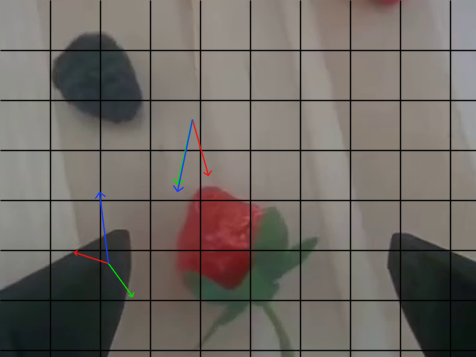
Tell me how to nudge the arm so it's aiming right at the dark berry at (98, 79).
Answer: left 1.9 inches; up 1.8 inches
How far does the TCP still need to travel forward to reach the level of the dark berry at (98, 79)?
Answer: about 1.3 inches
